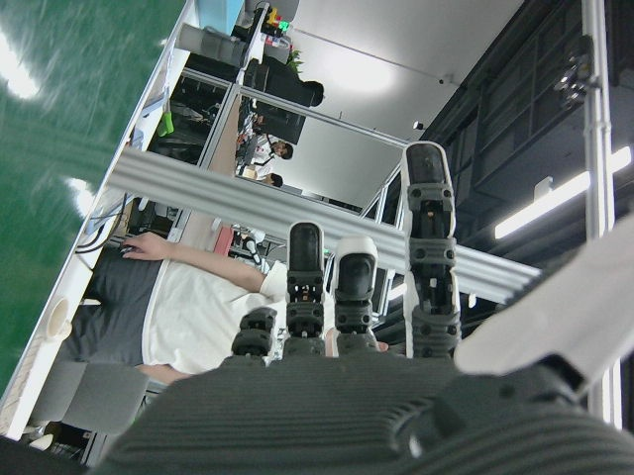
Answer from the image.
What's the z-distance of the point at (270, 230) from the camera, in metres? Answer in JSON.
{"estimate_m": 0.639}
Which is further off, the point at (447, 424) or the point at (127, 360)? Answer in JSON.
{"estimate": "point at (127, 360)"}
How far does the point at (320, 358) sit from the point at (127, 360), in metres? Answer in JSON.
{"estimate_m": 1.320}
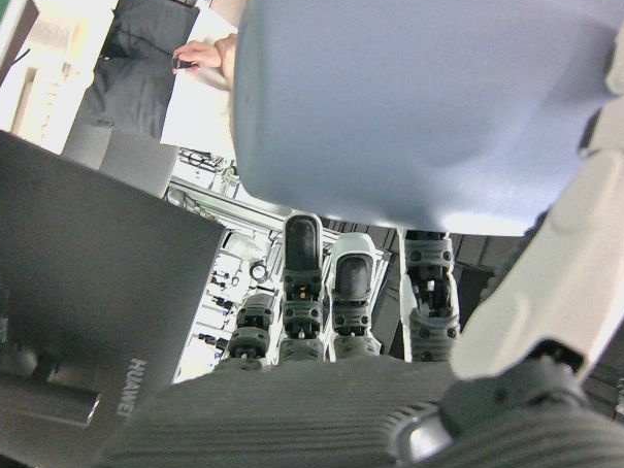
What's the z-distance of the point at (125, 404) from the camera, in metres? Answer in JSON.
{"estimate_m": 0.639}
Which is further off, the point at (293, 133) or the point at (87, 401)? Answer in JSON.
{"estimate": "point at (87, 401)"}
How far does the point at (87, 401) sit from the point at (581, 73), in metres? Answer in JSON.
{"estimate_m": 0.620}
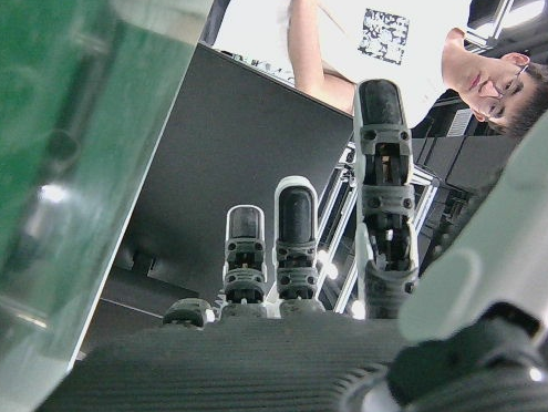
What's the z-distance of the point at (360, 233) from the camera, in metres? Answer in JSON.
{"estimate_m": 0.171}
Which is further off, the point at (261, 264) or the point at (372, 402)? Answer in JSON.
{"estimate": "point at (261, 264)"}
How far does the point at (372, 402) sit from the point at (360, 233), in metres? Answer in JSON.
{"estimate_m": 0.104}
